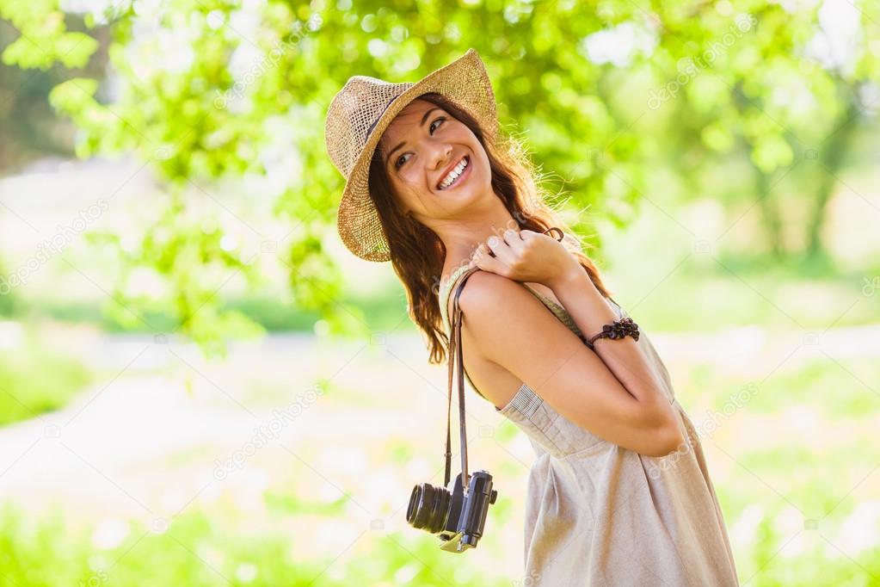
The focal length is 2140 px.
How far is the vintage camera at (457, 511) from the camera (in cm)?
268.8
